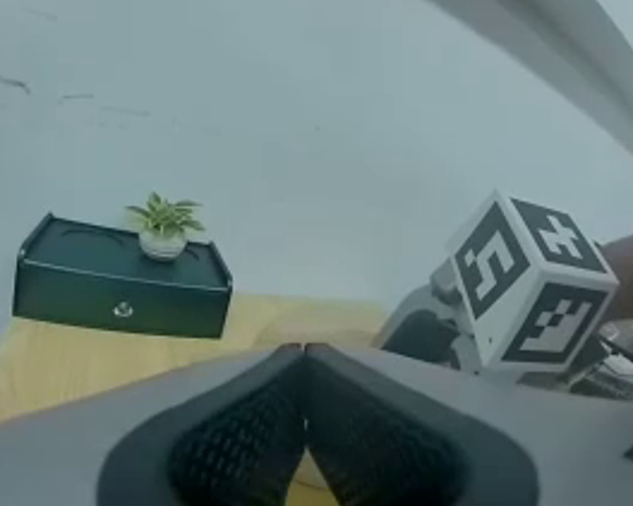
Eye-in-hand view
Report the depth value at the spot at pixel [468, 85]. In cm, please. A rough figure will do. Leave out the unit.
68
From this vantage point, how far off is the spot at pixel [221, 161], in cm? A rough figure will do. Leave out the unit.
51
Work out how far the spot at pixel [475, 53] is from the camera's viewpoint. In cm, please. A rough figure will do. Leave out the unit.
66
